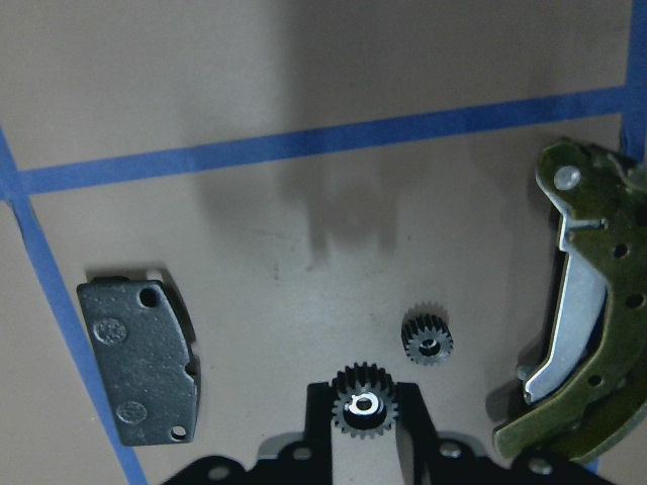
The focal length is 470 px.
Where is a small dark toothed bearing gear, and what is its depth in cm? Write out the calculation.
Pixel: (369, 381)
Edges: (360, 364), (367, 436)
Span in pixels = sqrt((367 - 360)^2 + (436 - 364)^2) = 72 px
Physical span: about 2.2 cm
Depth = focal length * physical span / span in pixels = 470 * 2.2 / 72 = 14.4 cm
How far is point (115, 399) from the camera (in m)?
0.213
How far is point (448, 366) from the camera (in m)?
0.224
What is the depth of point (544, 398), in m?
0.217
